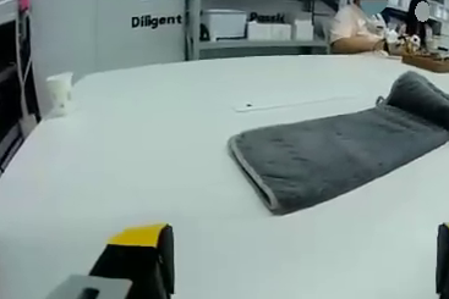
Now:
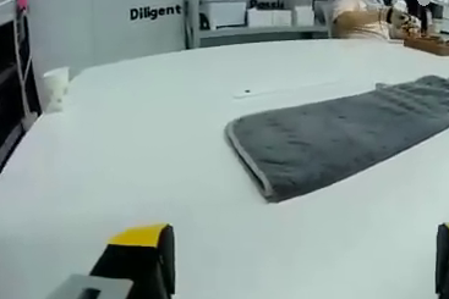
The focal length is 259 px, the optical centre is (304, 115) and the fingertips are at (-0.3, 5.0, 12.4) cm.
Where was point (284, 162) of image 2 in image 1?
[287, 177]
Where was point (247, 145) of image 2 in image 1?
[251, 160]
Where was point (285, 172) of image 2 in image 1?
[290, 187]
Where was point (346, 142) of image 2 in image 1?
[345, 158]
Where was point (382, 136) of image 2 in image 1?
[379, 153]
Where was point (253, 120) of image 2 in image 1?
[256, 135]
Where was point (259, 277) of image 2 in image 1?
[265, 285]
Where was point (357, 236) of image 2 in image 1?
[358, 247]
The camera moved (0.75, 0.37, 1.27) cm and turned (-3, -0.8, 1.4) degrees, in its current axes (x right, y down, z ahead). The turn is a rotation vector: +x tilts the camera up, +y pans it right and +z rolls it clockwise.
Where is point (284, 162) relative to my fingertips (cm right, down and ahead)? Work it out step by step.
In image 1: (287, 177)
Lens distortion: small
Without the rotation = (287, 177) rotated by (3, 0.8, -1.4) degrees = (292, 163)
Disparity in x = 292 - 284 = 8 px, too small to triangulate
Depth ≈ 27.4 cm
Right of the camera = (x - centre x) · depth / focal length = (284 - 304) · 27.4 / 259 = -2.1 cm
Down from the camera = (y - centre y) · depth / focal length = (162 - 115) · 27.4 / 259 = 5.0 cm
From the fingertips = (right, down, depth) - fingertips = (-2.1, 5.0, 27.4) - (-0.3, 5.0, 12.4) = (-1.8, 0.0, 15.0) cm
Is that point where the fingertips would close? no
